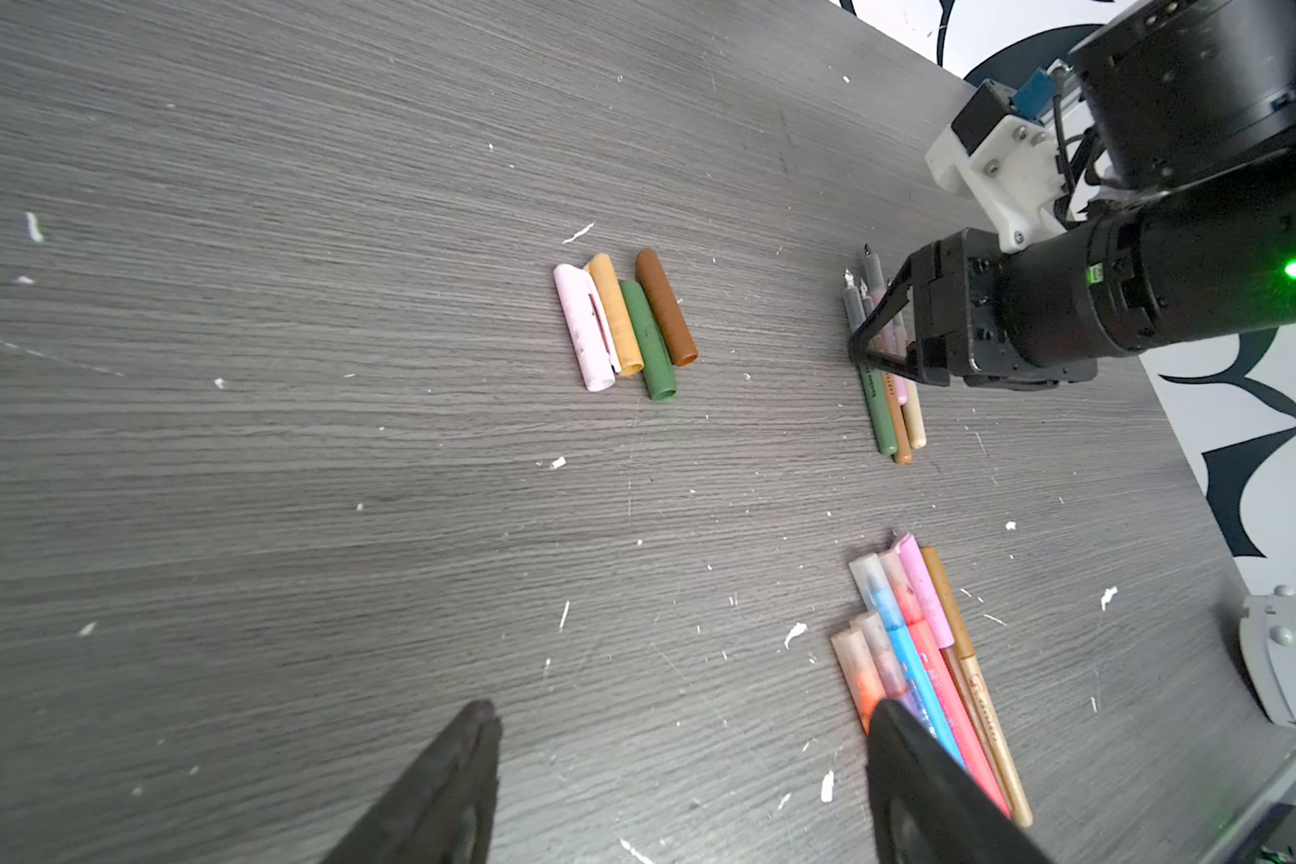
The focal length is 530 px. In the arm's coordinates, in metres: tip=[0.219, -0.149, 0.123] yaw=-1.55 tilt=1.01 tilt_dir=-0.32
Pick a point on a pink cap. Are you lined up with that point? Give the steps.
Pink cap: at (573, 280)
Where the gripper would land if lowered vertically: (518, 725)
Offset right in the image ≈ 0.000 m
Offset up in the image ≈ 0.174 m
Image right, in the arm's axes = (cos(yaw), sin(yaw)) = (cos(-1.55), sin(-1.55)) = (0.021, -1.000)
Image up, in the arm's axes = (-sin(yaw), cos(yaw)) = (1.000, 0.021)
Move = offset right × image right + offset up × image up = 0.000 × (0.021, -1.000) + 0.174 × (1.000, 0.021) = (0.174, 0.004) m
Goal = tip + move = (0.219, -0.149) + (0.174, 0.004) = (0.393, -0.145) m
Distance to move = √(0.174² + 0.004²) = 0.174 m
Lined up (within 0.02 m)? 0.174 ≥ 0.02, so no
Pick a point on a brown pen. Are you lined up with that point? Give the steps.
Brown pen: at (977, 700)
Where the gripper would land if lowered vertically: (518, 725)
Offset right in the image ≈ 0.238 m
Offset up in the image ≈ 0.007 m
Image right, in the arm's axes = (cos(yaw), sin(yaw)) = (cos(-1.55), sin(-1.55)) = (0.021, -1.000)
Image up, in the arm's axes = (-sin(yaw), cos(yaw)) = (1.000, 0.021)
Move = offset right × image right + offset up × image up = 0.238 × (0.021, -1.000) + 0.007 × (1.000, 0.021) = (0.012, -0.238) m
Goal = tip + move = (0.219, -0.149) + (0.012, -0.238) = (0.231, -0.387) m
Distance to move = √(0.012² + (-0.238)²) = 0.238 m
Lined up (within 0.02 m)? 0.238 ≥ 0.02, so no
